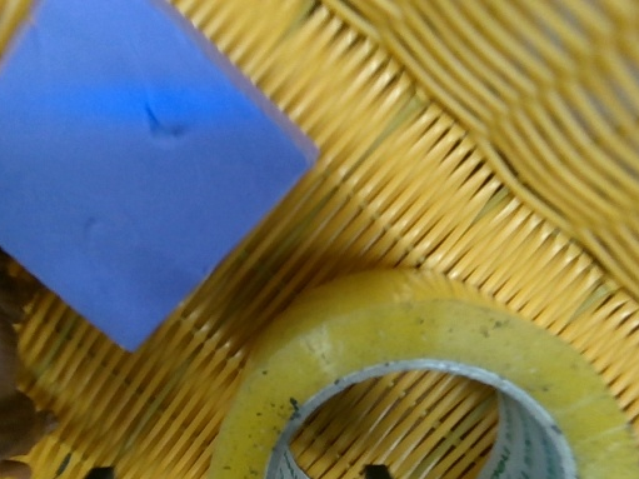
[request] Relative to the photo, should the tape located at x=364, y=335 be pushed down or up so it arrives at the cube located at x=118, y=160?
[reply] up
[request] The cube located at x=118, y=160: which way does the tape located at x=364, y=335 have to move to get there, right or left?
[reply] left
